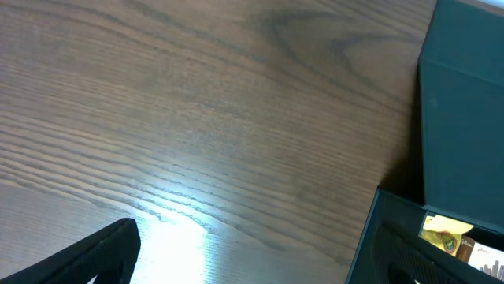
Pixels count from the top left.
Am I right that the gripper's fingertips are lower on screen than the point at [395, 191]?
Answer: Yes.
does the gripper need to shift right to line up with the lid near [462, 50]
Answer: Yes.
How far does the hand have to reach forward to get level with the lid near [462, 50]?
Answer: Roughly 254 millimetres.
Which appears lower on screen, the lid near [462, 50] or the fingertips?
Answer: The fingertips.
